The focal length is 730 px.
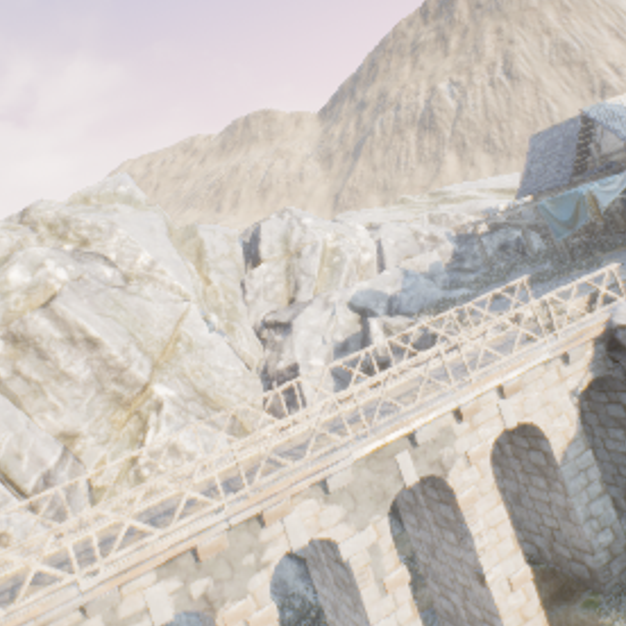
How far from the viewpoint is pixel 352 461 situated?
17.5 m

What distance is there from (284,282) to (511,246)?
1311cm

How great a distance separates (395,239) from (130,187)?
52.1ft

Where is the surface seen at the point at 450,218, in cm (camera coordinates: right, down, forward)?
(903, -632, 4690)

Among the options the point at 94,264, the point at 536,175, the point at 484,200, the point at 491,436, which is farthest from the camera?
the point at 484,200

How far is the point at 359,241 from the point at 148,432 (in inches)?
658

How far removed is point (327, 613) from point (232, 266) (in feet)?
76.9

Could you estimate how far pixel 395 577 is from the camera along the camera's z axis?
17995 mm

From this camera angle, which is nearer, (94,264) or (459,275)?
(94,264)

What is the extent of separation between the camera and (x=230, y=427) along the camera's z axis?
3377cm

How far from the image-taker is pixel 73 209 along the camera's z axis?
38.3m

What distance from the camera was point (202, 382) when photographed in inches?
1355

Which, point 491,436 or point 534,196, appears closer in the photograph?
point 491,436

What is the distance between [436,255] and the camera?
41805 millimetres

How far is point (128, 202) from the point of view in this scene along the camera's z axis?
41.0 m

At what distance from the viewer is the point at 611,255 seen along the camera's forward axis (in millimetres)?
31102

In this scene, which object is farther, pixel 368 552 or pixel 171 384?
pixel 171 384

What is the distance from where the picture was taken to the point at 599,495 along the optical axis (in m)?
20.1

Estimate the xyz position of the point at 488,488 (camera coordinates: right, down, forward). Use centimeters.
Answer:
(435, 407, 1899)

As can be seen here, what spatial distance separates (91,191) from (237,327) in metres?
11.9

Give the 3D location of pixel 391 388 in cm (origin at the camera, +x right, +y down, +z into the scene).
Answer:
(231, 199, 2190)

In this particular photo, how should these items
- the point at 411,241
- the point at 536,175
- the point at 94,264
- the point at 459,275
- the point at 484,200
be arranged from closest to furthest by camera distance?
the point at 94,264 → the point at 536,175 → the point at 459,275 → the point at 411,241 → the point at 484,200

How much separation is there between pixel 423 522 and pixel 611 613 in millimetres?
4930
